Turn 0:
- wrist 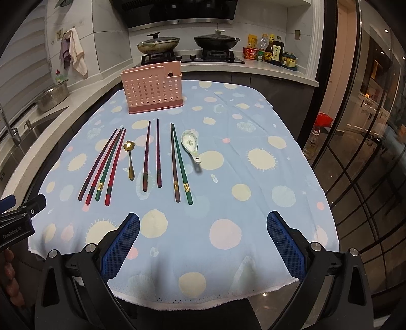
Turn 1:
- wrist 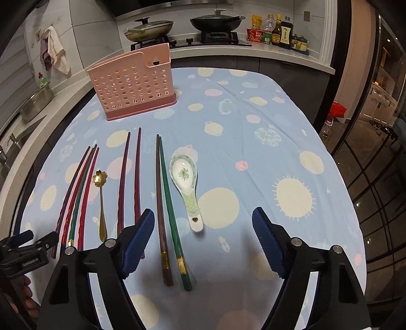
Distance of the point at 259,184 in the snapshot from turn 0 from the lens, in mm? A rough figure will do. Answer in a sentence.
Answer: The depth of the point at 259,184 in the snapshot from turn 0 is 269 millimetres.
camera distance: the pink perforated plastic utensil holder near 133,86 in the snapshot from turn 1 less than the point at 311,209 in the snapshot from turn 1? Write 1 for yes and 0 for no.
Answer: 0
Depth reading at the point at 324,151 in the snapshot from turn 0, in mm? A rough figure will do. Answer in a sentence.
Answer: The estimated depth of the point at 324,151 in the snapshot from turn 0 from the camera is 891 millimetres.
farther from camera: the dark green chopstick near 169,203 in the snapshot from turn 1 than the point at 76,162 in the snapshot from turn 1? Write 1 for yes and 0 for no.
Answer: 0
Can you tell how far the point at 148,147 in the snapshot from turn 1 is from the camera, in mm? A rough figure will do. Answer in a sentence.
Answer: From where the picture was taken, the point at 148,147 in the snapshot from turn 1 is about 255 millimetres away.
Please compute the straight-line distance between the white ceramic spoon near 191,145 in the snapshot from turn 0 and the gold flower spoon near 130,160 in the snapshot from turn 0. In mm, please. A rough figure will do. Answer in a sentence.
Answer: From the white ceramic spoon near 191,145 in the snapshot from turn 0 to the gold flower spoon near 130,160 in the snapshot from turn 0 it is 137 millimetres.
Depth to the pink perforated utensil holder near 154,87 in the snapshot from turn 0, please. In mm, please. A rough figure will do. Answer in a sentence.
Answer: The picture puts the pink perforated utensil holder near 154,87 in the snapshot from turn 0 at a depth of 408 millimetres.
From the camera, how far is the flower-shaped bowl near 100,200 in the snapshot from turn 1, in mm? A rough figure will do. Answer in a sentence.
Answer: Relative to the camera, the flower-shaped bowl near 100,200 in the snapshot from turn 1 sits at a depth of 197 millimetres.
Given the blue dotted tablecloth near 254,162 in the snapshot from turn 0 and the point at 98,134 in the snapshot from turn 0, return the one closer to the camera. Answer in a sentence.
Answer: Between the point at 98,134 in the snapshot from turn 0 and the blue dotted tablecloth near 254,162 in the snapshot from turn 0, the nearer to the camera turns out to be the blue dotted tablecloth near 254,162 in the snapshot from turn 0.
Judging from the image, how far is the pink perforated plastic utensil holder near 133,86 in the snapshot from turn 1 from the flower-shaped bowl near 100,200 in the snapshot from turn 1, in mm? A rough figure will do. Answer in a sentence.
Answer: From the pink perforated plastic utensil holder near 133,86 in the snapshot from turn 1 to the flower-shaped bowl near 100,200 in the snapshot from turn 1 it is 239 millimetres.
